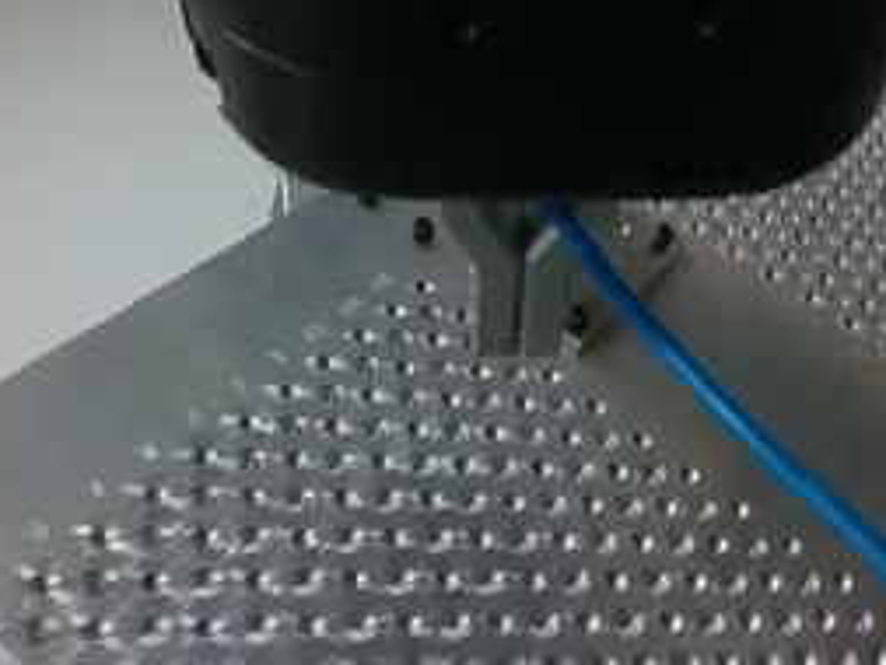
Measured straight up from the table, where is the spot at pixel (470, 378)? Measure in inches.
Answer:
0.0 in
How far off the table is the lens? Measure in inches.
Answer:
10.7 in
